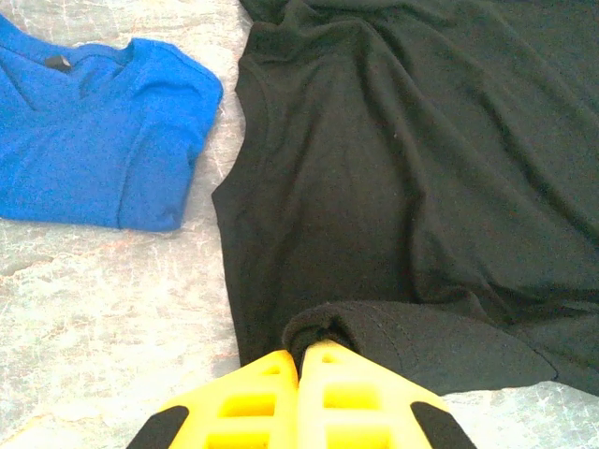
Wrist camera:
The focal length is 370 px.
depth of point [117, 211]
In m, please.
Around 0.295 m
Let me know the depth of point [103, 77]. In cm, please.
Around 31.9 cm
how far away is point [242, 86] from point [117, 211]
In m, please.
Around 0.171 m
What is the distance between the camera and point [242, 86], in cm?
Around 36.4 cm
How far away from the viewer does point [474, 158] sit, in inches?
Around 14.9 in
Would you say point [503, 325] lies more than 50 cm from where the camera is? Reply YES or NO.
NO
